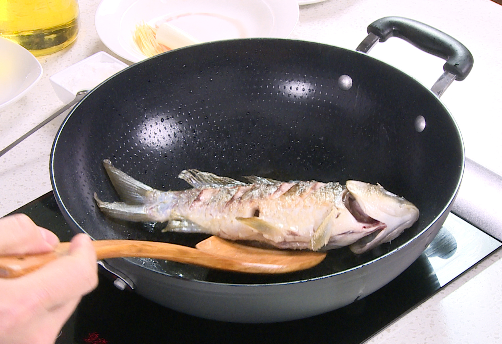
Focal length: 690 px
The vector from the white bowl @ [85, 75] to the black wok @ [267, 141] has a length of 19 cm.
